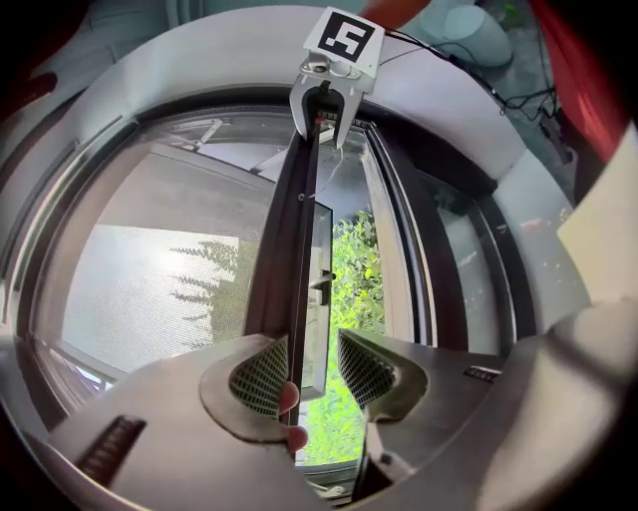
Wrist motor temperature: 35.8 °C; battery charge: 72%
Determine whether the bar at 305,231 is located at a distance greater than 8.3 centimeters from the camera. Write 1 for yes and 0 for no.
1

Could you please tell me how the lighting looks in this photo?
Bright daylight comes in through the window, while the edges of the picture are dark.

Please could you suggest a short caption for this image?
Gripper facing a dark-framed window

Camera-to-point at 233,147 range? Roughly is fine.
About 39 centimeters

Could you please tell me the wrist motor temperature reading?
The wrist motor temperature is 35.8 °C.

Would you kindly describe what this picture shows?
A wide-angle view from a gripper shows its two ridged jaws in front of a dark-framed window, with leafy greenery outside and a clamp-like device bearing a black-and-white square marker at the top.

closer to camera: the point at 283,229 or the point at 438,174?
The point at 283,229

